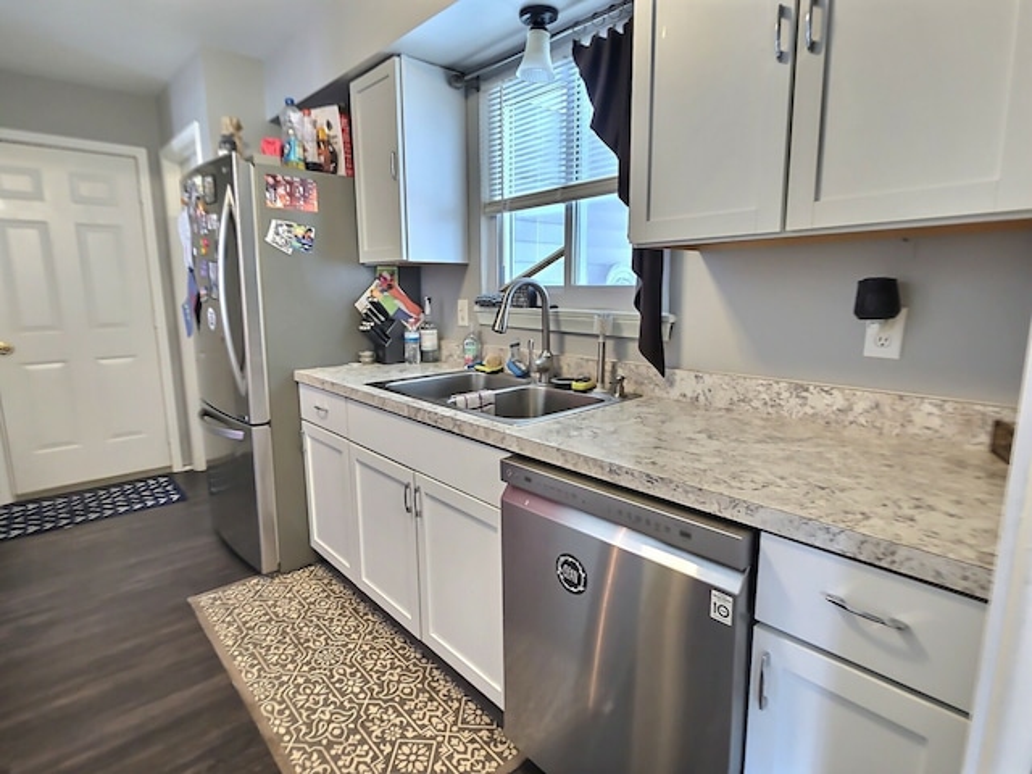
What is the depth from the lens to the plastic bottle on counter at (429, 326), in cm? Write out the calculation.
Edges: (427, 297), (430, 362)
Actual size across the line of sight ≈ 29.8 cm
Size in pixels = √((430 - 427)² + (362 - 297)²) = 65 px
Focal length ≈ 550 px
Distance from the camera = focal length · actual size / size in pixels = 550 · 29.8 / 65 = 252.2 cm
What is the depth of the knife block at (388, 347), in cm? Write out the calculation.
Edges: (394, 321), (394, 364)
Actual size across the line of sight ≈ 19.1 cm
Size in pixels = 364 - 321 = 43 px
Distance from the camera = focal length · actual size / size in pixels = 550 · 19.1 / 43 = 244.3 cm
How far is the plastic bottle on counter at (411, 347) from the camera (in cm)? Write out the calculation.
Edges: (412, 325), (412, 364)
Actual size across the line of sight ≈ 17.8 cm
Size in pixels = 364 - 325 = 39 px
Distance from the camera = focal length · actual size / size in pixels = 550 · 17.8 / 39 = 251.0 cm
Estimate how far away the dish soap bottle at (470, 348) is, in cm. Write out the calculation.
Edges: (472, 328), (472, 368)
Actual size across the line of sight ≈ 16.8 cm
Size in pixels = 368 - 328 = 40 px
Distance from the camera = focal length · actual size / size in pixels = 550 · 16.8 / 40 = 231.0 cm
